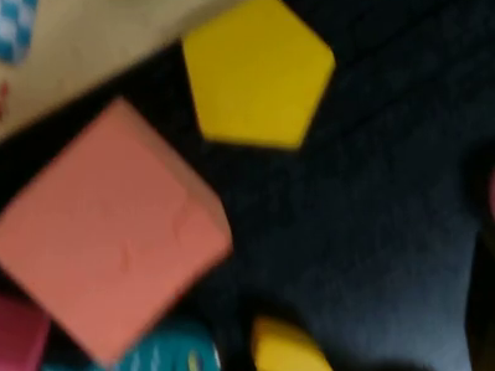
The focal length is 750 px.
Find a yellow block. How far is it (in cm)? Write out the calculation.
Position in the image: (259, 68)
Edges: (247, 0), (278, 146)
Size in pixels = sqrt((278 - 247)^2 + (146 - 0)^2) = 149 px
Physical size ≈ 3.4 cm
Distance from the camera = focal length * physical size / size in pixels = 750 * 3.4 / 149 = 17.1 cm
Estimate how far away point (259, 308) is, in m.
0.186
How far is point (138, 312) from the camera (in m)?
0.154
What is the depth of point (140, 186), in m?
0.153
